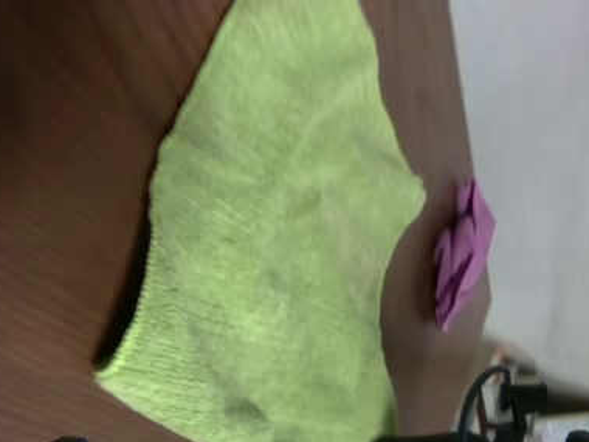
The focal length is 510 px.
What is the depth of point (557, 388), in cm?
146.4
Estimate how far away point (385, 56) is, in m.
0.400
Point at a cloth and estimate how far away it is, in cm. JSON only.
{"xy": [464, 239], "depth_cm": 63.1}
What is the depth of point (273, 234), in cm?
30.3
